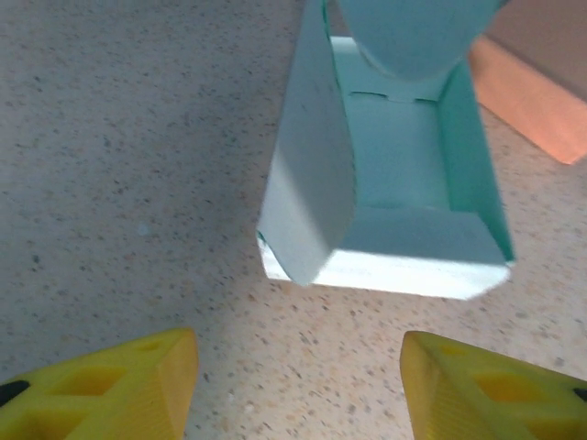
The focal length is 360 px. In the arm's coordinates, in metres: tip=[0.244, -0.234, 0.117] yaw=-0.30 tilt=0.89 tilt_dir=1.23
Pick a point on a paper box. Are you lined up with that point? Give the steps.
Paper box: pixel (382, 201)
Going straight down, the gripper lands at: (290, 363)
Error right in the picture ≈ 0.056 m
Error up in the picture ≈ 0.095 m
Picture right, in the arm's axes = (cos(yaw), sin(yaw)) = (cos(-0.30), sin(-0.30)) = (0.955, -0.296)
Picture up, in the arm's axes = (-sin(yaw), cos(yaw)) = (0.296, 0.955)
Move = error right × picture right + error up × picture up = 0.056 × (0.955, -0.296) + 0.095 × (0.296, 0.955) = (0.082, 0.074) m
Goal = tip + move = (0.244, -0.234) + (0.082, 0.074) = (0.326, -0.160) m
Length of the move = √(0.082² + 0.074²) = 0.110 m
Lined up (within 0.02 m)? 0.110 ≥ 0.02, so no
